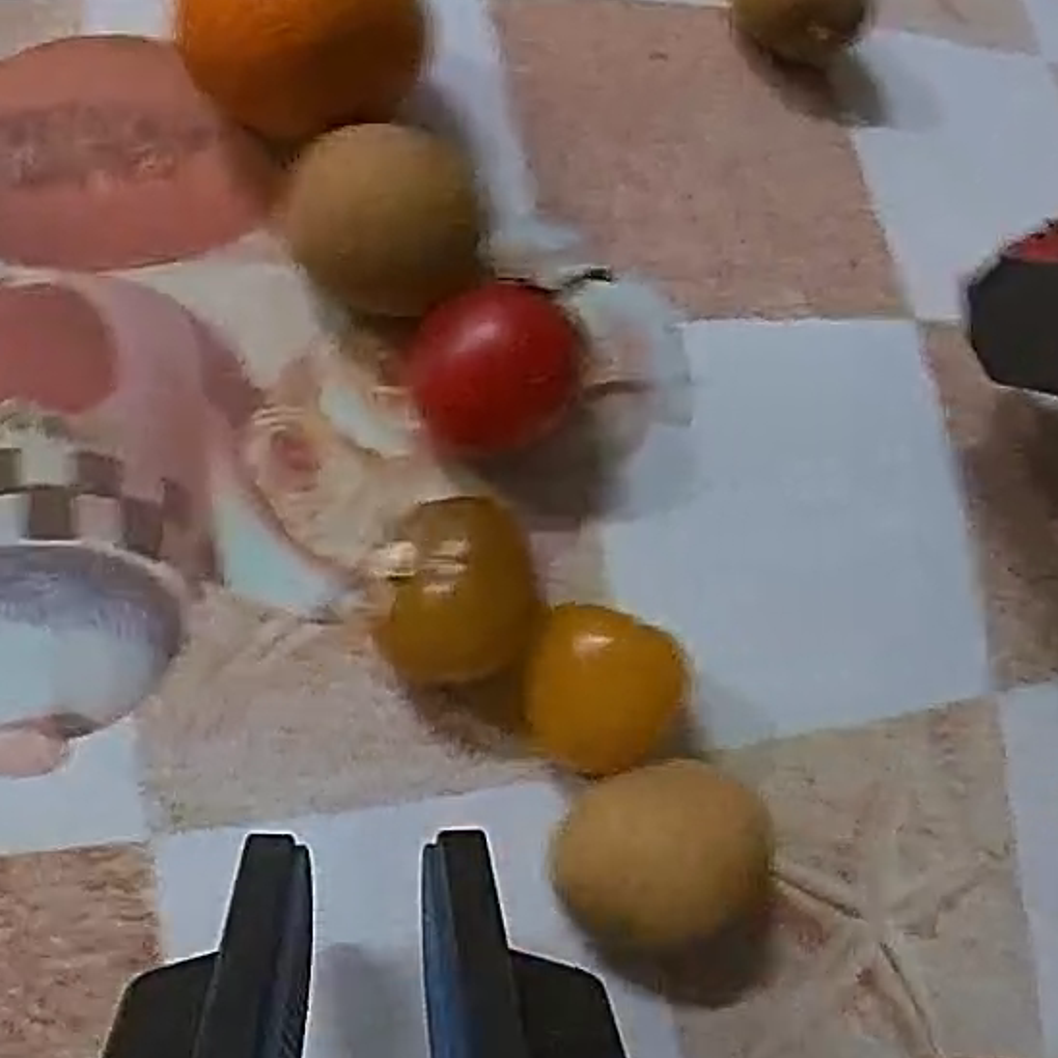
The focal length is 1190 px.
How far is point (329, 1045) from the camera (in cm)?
14.1
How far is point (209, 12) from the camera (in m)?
0.142
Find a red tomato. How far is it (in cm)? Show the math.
Position in the image: (497, 365)
Opposite edges: (419, 415), (583, 325)
Size in the image = √((583 − 419)² + (415 − 325)²) = 187 px
True size ≈ 2.4 cm
Depth = focal length × true size / size in the image = 1190 × 2.4 / 187 = 15.3 cm
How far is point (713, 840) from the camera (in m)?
0.137
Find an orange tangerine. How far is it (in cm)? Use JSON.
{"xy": [298, 18], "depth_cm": 14.0}
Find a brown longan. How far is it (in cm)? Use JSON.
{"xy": [661, 852], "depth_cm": 13.7}
